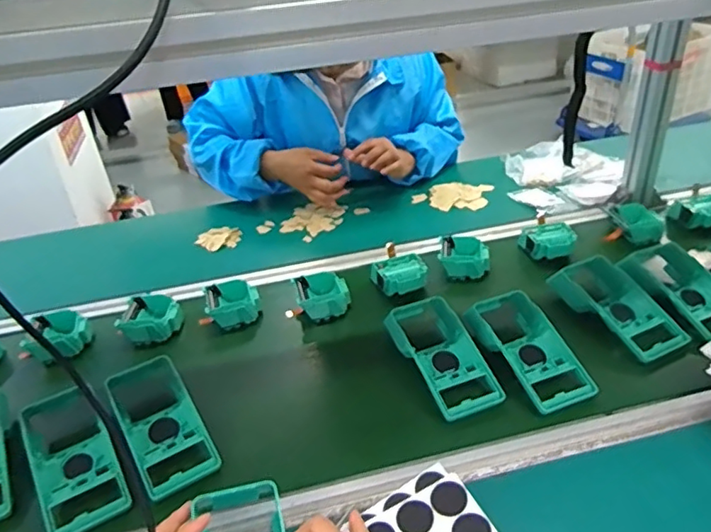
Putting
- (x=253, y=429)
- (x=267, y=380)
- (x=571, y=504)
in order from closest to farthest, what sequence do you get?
1. (x=571, y=504)
2. (x=253, y=429)
3. (x=267, y=380)

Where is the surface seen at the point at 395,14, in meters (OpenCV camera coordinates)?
(0.026, -0.164, 0.372)

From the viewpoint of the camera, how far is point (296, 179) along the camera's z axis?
1.116 metres

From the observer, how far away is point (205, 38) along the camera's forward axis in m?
0.355

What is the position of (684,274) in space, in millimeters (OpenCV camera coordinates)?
(484, 13, 839)

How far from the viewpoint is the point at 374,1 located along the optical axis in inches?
14.37

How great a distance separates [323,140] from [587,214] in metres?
0.535

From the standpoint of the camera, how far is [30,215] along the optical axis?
5.876 ft

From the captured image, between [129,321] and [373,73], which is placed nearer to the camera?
[129,321]

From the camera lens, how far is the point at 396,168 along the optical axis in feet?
3.497

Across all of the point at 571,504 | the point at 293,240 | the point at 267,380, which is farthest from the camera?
the point at 293,240

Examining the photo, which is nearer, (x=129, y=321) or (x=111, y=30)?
(x=111, y=30)

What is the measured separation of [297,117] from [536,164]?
0.516 meters

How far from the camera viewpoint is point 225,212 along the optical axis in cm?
118.6

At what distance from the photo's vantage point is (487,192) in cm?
116.2

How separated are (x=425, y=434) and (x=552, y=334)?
22.8cm

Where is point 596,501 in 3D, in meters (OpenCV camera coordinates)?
(0.234, 0.229, 0.553)

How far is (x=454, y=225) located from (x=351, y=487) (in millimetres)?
601

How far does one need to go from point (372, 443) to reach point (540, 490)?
18.5 cm

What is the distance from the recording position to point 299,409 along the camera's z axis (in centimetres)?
69.4

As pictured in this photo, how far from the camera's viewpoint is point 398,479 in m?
0.604

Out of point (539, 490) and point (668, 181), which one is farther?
point (668, 181)

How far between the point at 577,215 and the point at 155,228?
2.701ft
